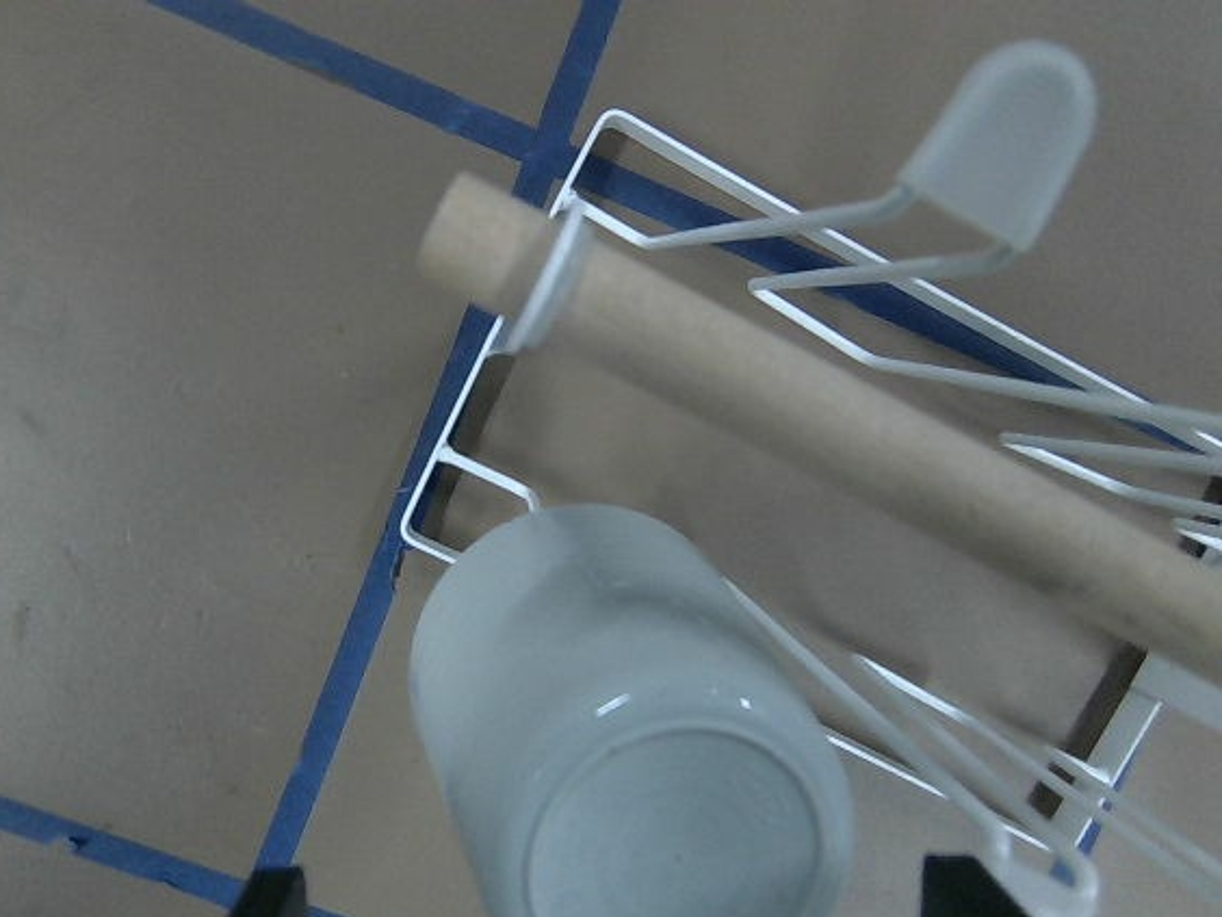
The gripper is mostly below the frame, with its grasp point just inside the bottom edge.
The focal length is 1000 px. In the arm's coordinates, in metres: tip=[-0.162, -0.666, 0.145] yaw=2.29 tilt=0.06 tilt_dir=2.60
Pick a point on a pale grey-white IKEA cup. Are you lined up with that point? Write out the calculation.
Pale grey-white IKEA cup: at (629, 827)
Where the gripper would land: (609, 890)
Error right in the image ≈ 0.001 m
Error up in the image ≈ 0.018 m
Image right, in the arm's axes = (cos(yaw), sin(yaw)) = (cos(2.29), sin(2.29)) = (-0.659, 0.752)
Image up, in the arm's axes = (-sin(yaw), cos(yaw)) = (-0.752, -0.659)
Move = error right × image right + error up × image up = 0.001 × (-0.659, 0.752) + 0.018 × (-0.752, -0.659) = (-0.014, -0.011) m
New position = tip + move = (-0.162, -0.666) + (-0.014, -0.011) = (-0.176, -0.677) m
Distance to move = √((-0.014)² + (-0.011)²) = 0.018 m
Lined up (within 0.02 m)? 0.018 < 0.02, so yes
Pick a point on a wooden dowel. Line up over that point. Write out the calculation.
Wooden dowel: at (811, 412)
Where the gripper would land: (609, 890)
Error right in the image ≈ 0.021 m
Error up in the image ≈ 0.075 m
Image right, in the arm's axes = (cos(yaw), sin(yaw)) = (cos(2.29), sin(2.29)) = (-0.659, 0.752)
Image up, in the arm's axes = (-sin(yaw), cos(yaw)) = (-0.752, -0.659)
Move = error right × image right + error up × image up = 0.021 × (-0.659, 0.752) + 0.075 × (-0.752, -0.659) = (-0.070, -0.034) m
New position = tip + move = (-0.162, -0.666) + (-0.070, -0.034) = (-0.232, -0.700) m
Distance to move = √((-0.070)² + (-0.034)²) = 0.078 m
Already lined up (within 0.02 m)? 0.078 ≥ 0.02, so no
